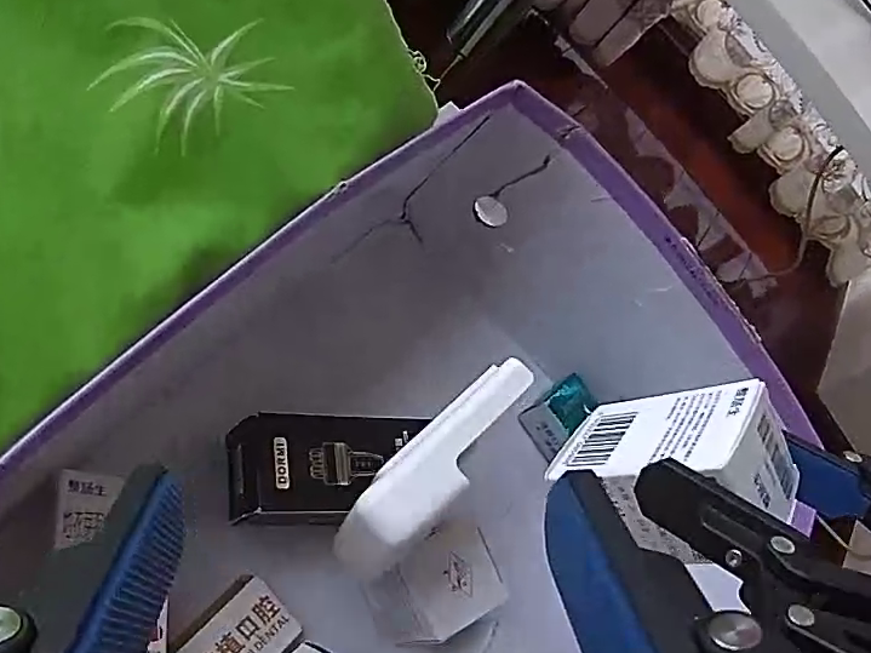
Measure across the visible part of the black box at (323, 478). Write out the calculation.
Real span ≈ 4.3 cm
Endpoints: (322, 523), (326, 415)
Apparent span = √((326 - 322)² + (523 - 415)²) = 108 px
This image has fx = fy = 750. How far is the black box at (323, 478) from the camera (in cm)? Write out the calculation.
Distance = focal length × real span / apparent span = 750 × 4.3 / 108 = 29.9 cm
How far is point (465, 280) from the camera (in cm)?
39.9
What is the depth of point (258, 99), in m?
0.257
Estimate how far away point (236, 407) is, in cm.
31.1
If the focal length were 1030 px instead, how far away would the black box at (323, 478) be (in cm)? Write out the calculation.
Distance = focal length × real span / apparent span = 1030 × 4.3 / 108 = 41.0 cm
